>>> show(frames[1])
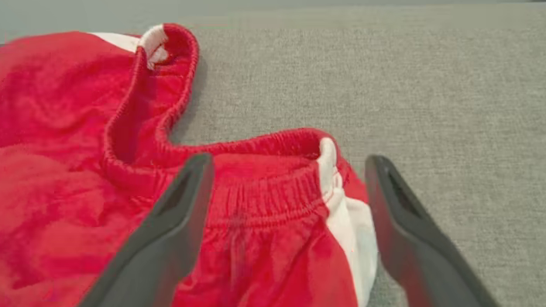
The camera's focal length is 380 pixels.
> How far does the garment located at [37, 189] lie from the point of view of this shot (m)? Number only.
0.156
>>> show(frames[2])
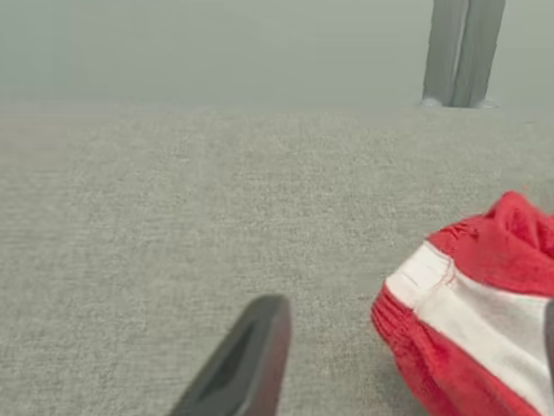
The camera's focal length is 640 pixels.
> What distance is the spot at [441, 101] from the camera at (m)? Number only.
0.715
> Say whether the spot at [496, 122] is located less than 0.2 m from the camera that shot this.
No
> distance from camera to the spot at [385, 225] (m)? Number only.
0.281
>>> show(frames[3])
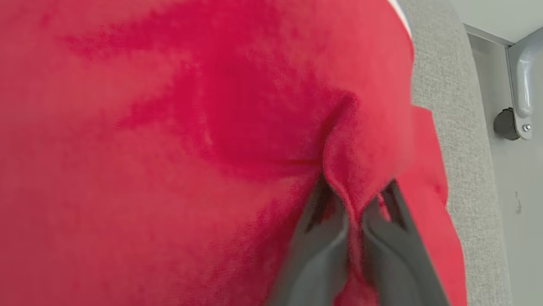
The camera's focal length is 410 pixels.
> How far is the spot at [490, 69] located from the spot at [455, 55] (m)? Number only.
0.522
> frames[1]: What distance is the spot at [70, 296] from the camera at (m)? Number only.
0.128
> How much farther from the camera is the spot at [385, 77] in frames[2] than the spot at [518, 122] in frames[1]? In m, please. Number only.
0.517
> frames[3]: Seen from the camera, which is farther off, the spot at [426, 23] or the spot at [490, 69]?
spot at [490, 69]
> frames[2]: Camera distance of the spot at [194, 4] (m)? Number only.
0.663
